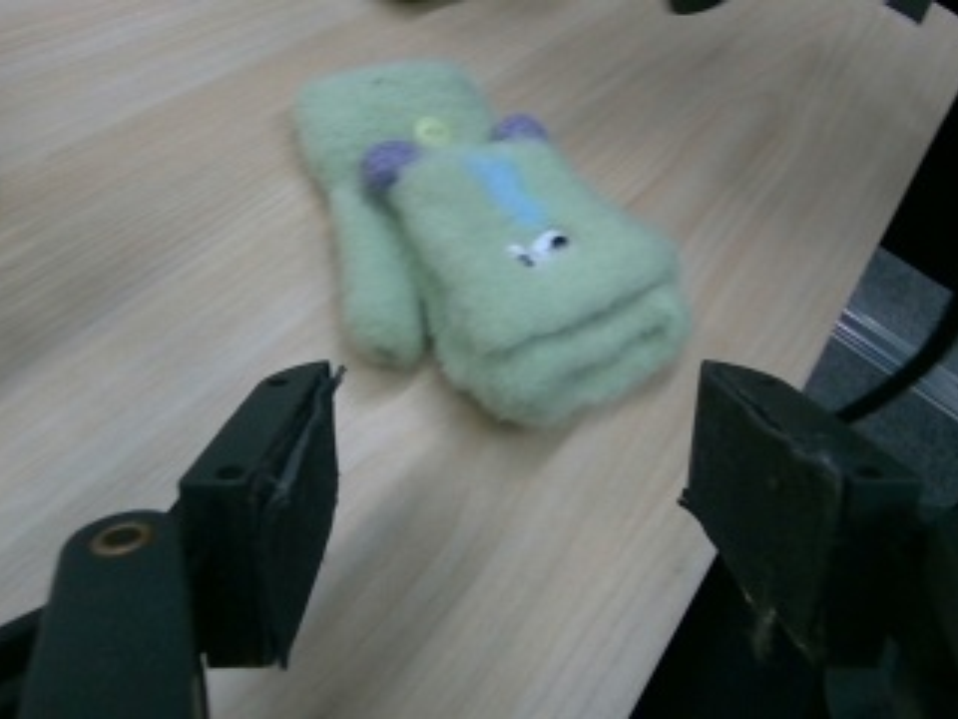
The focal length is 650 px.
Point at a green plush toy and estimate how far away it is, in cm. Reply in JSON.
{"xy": [531, 277], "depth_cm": 14.8}
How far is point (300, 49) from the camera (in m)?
0.212
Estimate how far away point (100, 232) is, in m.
0.158
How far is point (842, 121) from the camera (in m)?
0.263
